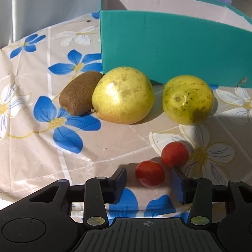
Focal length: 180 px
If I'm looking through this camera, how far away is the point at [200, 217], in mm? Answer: 60 millimetres
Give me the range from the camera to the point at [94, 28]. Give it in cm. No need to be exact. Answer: 38 centimetres
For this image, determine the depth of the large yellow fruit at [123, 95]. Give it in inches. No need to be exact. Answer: 7 inches
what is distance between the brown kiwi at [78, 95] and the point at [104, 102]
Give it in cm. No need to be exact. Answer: 4 centimetres
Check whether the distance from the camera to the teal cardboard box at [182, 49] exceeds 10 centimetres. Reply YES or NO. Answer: YES
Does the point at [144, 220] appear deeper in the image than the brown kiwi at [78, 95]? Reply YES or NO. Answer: NO
